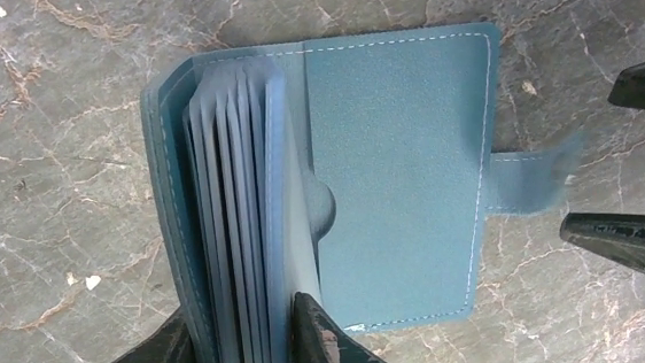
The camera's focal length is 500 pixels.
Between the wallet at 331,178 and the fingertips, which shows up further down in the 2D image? The fingertips
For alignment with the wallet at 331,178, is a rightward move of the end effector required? Yep
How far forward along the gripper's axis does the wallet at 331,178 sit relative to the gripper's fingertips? Around 0.043 meters
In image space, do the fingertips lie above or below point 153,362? Above
